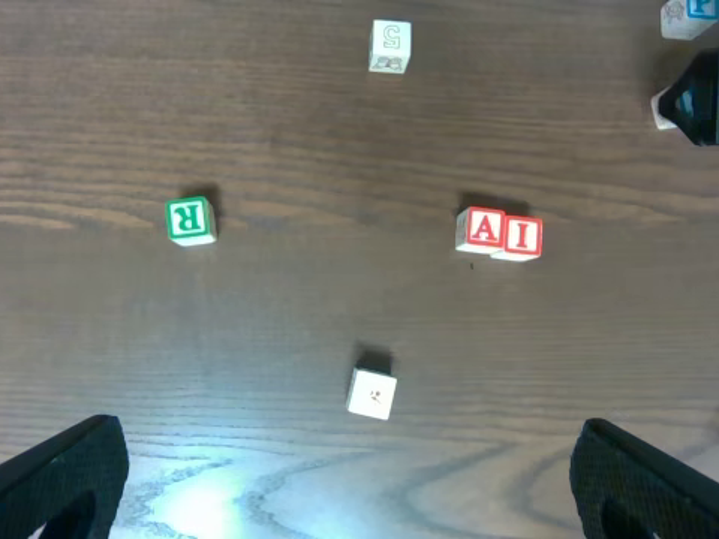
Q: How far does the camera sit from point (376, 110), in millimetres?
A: 411 millimetres
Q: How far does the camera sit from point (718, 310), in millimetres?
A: 423 millimetres
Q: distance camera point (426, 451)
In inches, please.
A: 15.2 inches
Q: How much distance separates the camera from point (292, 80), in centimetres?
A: 40.6 centimetres
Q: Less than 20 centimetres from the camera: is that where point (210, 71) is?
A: no
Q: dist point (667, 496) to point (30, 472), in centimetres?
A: 9.1 centimetres
